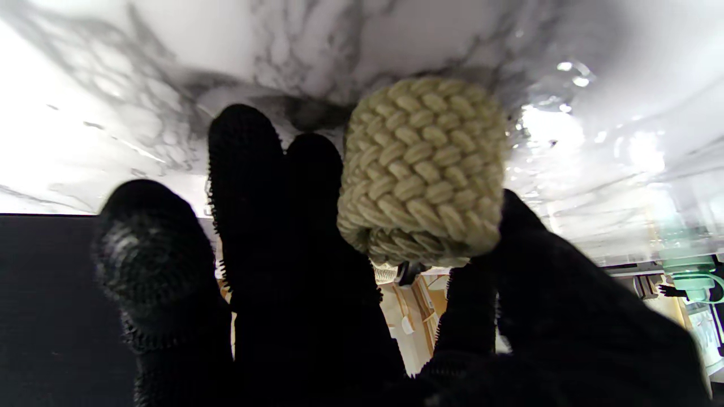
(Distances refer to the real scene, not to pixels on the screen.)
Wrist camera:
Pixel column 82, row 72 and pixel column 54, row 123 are 0.03 meters apart.
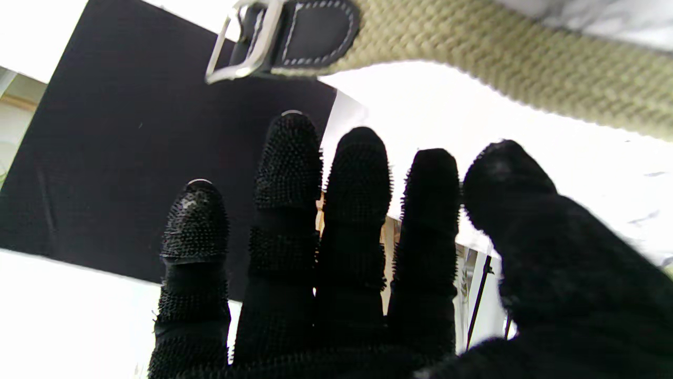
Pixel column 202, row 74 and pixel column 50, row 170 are 0.09 meters apart.
